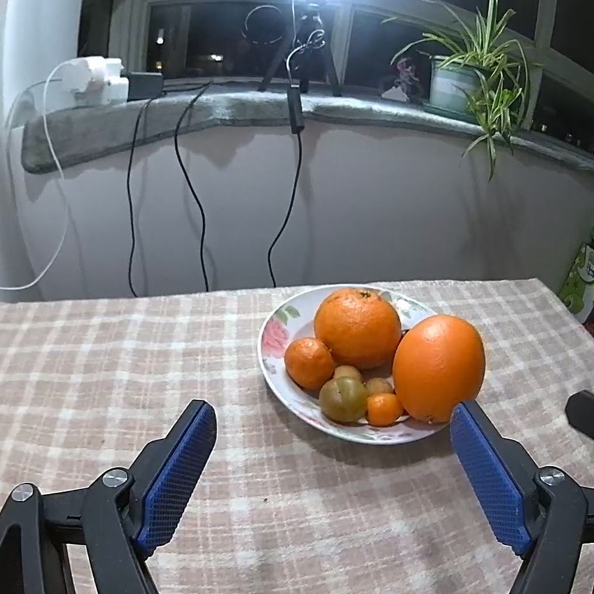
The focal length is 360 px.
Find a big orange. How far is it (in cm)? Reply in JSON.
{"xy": [439, 367], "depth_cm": 21.9}
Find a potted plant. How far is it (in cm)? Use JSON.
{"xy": [493, 59], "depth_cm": 45.0}
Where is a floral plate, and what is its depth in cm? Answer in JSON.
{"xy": [290, 322], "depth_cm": 31.9}
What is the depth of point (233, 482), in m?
0.216
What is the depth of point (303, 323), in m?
0.327
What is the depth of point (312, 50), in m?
0.450
